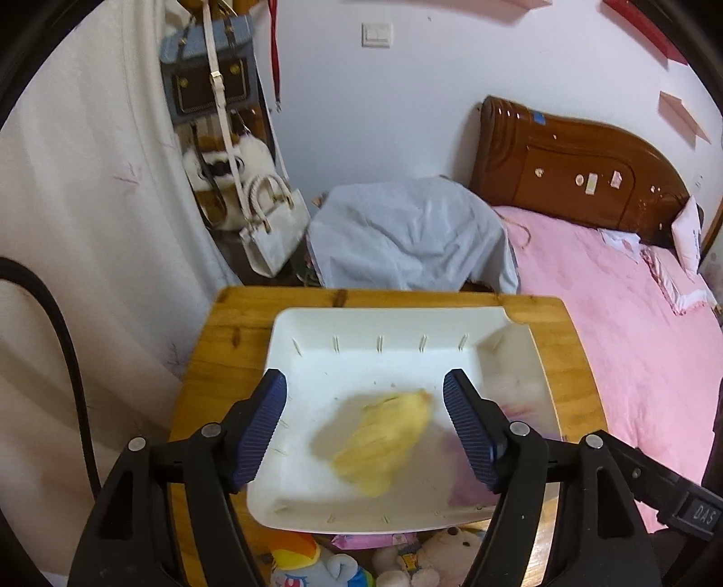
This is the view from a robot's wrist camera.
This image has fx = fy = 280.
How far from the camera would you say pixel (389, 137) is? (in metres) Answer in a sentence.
Relative to the camera, pixel (389, 137) sits at a depth of 0.794 metres.
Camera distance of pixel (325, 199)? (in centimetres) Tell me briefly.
In camera coordinates, pixel (325, 199) has a depth of 67.9 centimetres.
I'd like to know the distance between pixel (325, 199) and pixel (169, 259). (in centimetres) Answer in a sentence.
The actual distance between pixel (325, 199) and pixel (169, 259) is close to 42.0 centimetres.
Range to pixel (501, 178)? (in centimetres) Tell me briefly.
The depth of pixel (501, 178) is 75.0 centimetres.
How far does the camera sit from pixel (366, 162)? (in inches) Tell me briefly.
Looking through the camera, pixel (366, 162) is about 34.1 inches away.
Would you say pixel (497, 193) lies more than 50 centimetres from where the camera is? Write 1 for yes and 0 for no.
1
